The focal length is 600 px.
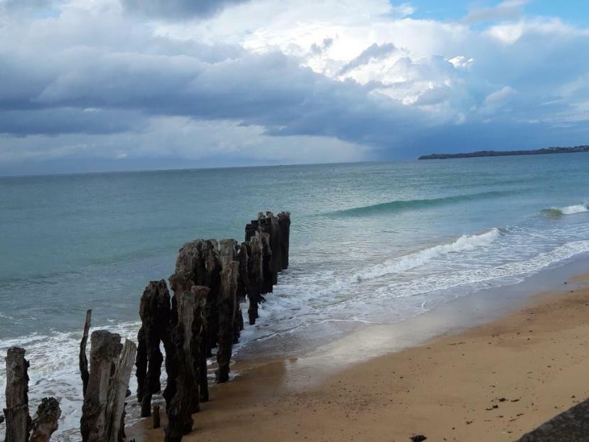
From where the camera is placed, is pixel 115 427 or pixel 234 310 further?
pixel 234 310

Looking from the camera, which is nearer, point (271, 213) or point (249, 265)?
point (249, 265)

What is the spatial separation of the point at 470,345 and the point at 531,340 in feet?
2.56

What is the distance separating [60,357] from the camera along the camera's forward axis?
863 centimetres

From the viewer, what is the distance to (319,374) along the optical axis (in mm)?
7188

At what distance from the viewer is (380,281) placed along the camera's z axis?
41.4ft

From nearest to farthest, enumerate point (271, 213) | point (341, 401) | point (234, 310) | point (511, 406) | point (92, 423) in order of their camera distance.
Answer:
point (92, 423) → point (511, 406) → point (341, 401) → point (234, 310) → point (271, 213)

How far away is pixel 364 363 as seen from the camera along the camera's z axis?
24.3 feet

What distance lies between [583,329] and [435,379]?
8.40 feet

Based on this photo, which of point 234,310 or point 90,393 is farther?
point 234,310

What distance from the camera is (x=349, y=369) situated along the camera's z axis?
7.21m

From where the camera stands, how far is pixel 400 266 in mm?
14276

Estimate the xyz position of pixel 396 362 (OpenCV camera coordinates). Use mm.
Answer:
(1255, 1741, 7282)

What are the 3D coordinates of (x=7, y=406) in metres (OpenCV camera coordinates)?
(-1.95, 1.27, 4.32)

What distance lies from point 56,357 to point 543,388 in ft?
21.4

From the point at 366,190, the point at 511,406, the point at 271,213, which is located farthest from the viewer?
the point at 366,190

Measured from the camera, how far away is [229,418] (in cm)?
608

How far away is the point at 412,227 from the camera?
78.8 feet

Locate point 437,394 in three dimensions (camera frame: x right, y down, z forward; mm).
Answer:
(1428, 1740, 5865)

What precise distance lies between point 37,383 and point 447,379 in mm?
4952

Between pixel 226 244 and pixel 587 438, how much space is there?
7239mm

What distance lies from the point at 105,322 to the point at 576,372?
785 centimetres

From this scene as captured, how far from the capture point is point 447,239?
19627mm
